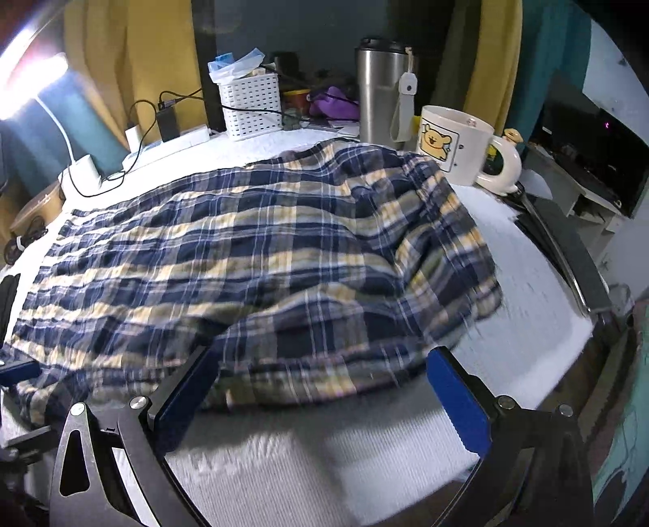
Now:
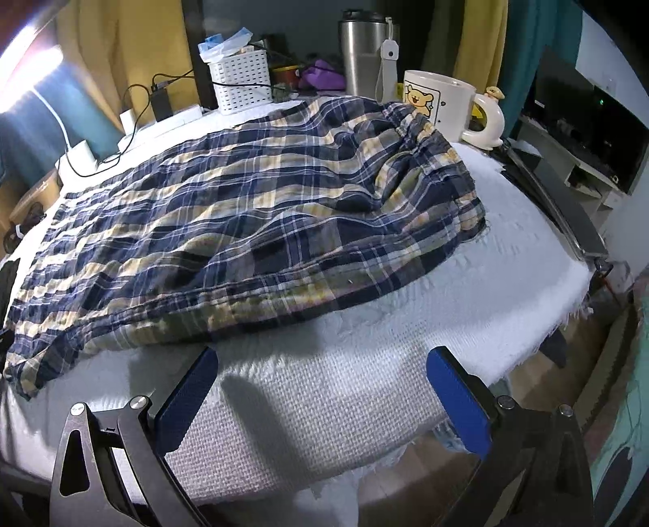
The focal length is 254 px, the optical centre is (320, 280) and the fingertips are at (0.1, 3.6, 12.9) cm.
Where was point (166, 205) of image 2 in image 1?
[176, 249]
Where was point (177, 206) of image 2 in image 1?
[189, 256]
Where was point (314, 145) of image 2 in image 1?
[330, 196]
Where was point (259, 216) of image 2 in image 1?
[277, 283]
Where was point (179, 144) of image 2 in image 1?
[188, 177]
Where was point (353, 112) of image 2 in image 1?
[371, 165]
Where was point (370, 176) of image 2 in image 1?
[389, 243]
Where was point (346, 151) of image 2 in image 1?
[363, 207]
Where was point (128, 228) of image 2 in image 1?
[136, 268]
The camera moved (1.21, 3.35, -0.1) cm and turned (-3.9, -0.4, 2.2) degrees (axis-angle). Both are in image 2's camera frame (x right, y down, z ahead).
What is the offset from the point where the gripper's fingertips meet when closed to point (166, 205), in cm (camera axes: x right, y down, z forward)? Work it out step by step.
Same point in image 1: (176, 249)
Lens distortion: too large to triangulate
Depth ≈ 17.0 cm
Right of the camera ≈ -12.3 cm
Down from the camera ≈ -6.0 cm
Offset = (right, down, depth) − fingertips = (-12.3, -6.0, 17.0) − (0.1, 3.6, 12.9) = (-12.4, -9.6, 4.1) cm
Between the fingers? no
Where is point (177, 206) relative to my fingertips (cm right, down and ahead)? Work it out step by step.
Same point in image 1: (189, 256)
Lens distortion: too large to triangulate
Depth ≈ 16.7 cm
Right of the camera ≈ -11.0 cm
Down from the camera ≈ -5.7 cm
Offset = (right, down, depth) − fingertips = (-11.0, -5.7, 16.7) − (0.1, 3.6, 12.9) = (-11.1, -9.3, 3.8) cm
Between the fingers? no
